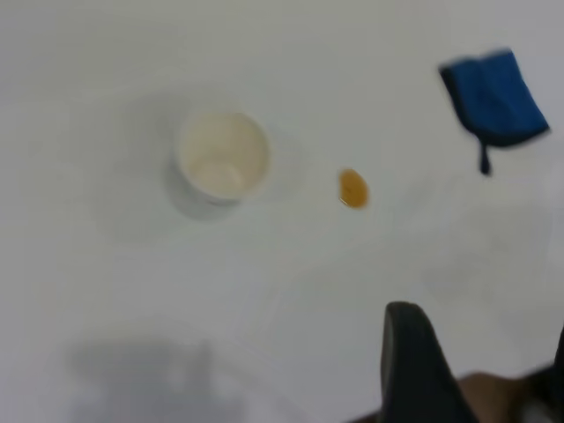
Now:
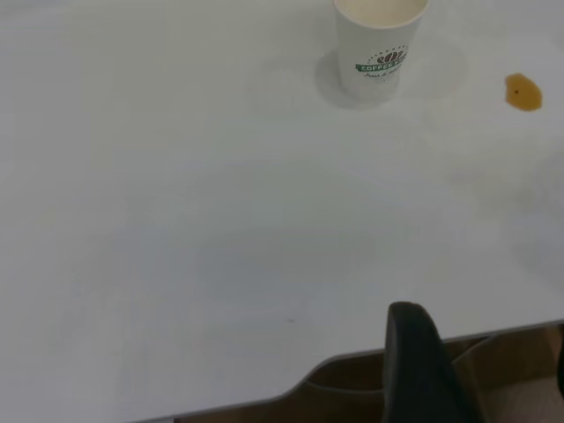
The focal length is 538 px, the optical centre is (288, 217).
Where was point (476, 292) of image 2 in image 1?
[319, 391]
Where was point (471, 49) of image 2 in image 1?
[308, 144]
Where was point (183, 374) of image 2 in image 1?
out of view
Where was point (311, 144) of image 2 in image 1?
[168, 264]
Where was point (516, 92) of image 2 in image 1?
[348, 190]
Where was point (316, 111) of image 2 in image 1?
[169, 225]
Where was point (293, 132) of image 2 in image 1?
[148, 252]
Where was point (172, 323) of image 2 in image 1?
out of view
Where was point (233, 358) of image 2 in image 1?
out of view
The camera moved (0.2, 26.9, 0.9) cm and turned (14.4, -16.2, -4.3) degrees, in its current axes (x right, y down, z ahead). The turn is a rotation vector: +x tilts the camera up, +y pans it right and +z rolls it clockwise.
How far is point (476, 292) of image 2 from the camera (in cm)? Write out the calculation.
Same point in image 1: (319, 391)
Lens distortion: small
Without the rotation = (319, 391) rotated by (-14.4, 16.2, 4.3) degrees = (472, 584)
Disparity in y = 584 - 292 = 292 px
Pixels from centre = 584 - 217 = 367 px
Depth = (focal length * move down - pixels from centre * move ahead) / disparity = (538 * 26.9 - 367 * 0.9) / 292 = (14472.2 - 330.3) / 292 = 14141.9 / 292 = 48.4 cm
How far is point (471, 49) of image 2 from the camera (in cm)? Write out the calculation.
Same point in image 1: (308, 144)
Lens distortion: small
Without the rotation = (308, 144) rotated by (-14.4, 16.2, 4.3) degrees = (467, 288)
Disparity in y = 288 - 49 = 239 px
Pixels from centre = 288 - 217 = 71 px
Depth = (focal length * move down - pixels from centre * move ahead) / disparity = (538 * 26.9 - 71 * 0.9) / 239 = (14472.2 - 63.9) / 239 = 14408.3 / 239 = 60.3 cm
